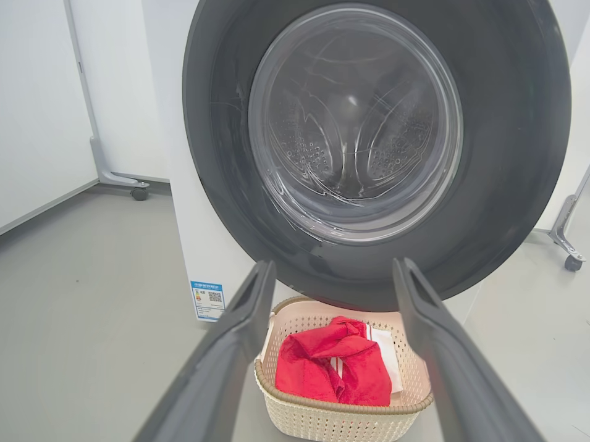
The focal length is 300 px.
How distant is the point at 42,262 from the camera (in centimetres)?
75.4

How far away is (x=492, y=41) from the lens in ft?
0.933

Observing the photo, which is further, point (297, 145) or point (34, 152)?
point (34, 152)

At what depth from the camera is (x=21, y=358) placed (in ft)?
1.727

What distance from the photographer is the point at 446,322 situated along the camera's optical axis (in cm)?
7.4

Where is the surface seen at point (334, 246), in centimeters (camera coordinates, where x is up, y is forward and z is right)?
(-4.2, 50.3, 6.8)

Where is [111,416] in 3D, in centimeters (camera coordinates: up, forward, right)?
(-30.0, 46.6, -28.1)

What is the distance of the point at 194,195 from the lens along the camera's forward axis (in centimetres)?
58.6

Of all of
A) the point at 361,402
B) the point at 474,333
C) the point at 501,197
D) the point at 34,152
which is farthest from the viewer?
the point at 34,152

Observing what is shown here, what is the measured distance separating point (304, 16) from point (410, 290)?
1.396 ft

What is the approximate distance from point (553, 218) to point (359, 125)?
3.370 ft

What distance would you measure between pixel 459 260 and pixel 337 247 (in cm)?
19.6

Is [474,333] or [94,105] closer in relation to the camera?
[474,333]

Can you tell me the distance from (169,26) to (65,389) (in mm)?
583

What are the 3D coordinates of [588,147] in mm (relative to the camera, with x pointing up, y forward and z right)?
(258, 900, 1005)

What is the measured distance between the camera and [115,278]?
730 millimetres

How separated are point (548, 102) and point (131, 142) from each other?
124.6 centimetres

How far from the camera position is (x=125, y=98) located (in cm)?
109.1

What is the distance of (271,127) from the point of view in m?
0.504

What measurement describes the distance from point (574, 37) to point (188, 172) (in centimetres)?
61.9

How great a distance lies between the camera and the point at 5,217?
91.7 cm

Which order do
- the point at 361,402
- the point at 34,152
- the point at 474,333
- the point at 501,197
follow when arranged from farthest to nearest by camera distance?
the point at 34,152, the point at 474,333, the point at 361,402, the point at 501,197
